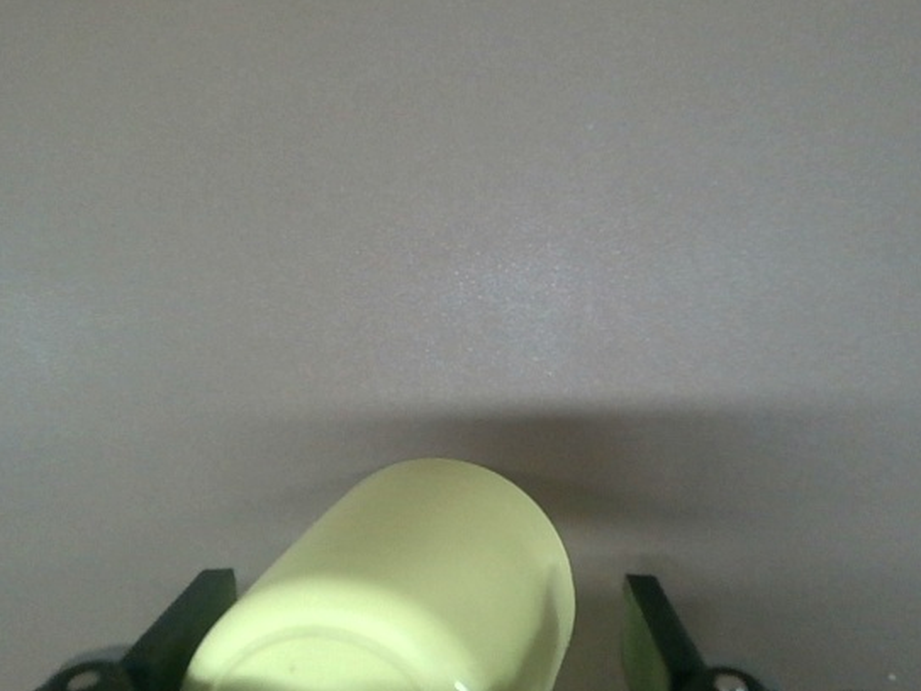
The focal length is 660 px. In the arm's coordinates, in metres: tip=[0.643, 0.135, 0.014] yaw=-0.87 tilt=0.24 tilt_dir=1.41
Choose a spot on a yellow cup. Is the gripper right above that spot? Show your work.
Yellow cup: pixel (399, 623)
Spot straight below the gripper: (436, 591)
Error right in the picture ~ 0.008 m (as if seen from straight overhead; perspective puts the point's pixel left of the landing spot)
Error up in the picture ~ 0.013 m (as if seen from straight overhead; perspective puts the point's pixel below the landing spot)
Picture right, in the arm's axes = (cos(yaw), sin(yaw)) = (cos(-0.87), sin(-0.87)) = (0.645, -0.764)
Picture up, in the arm's axes = (-sin(yaw), cos(yaw)) = (0.764, 0.645)
Move = error right * picture right + error up * picture up = 0.008 * (0.645, -0.764) + 0.013 * (0.764, 0.645) = (0.015, 0.002) m
Target = tip + move = (0.643, 0.135) + (0.015, 0.002) = (0.658, 0.137) m
Length of the move = sqrt(0.015**2 + 0.002**2) = 0.015 m
Lined up (within 0.02 m)? 0.015 < 0.02, so yes
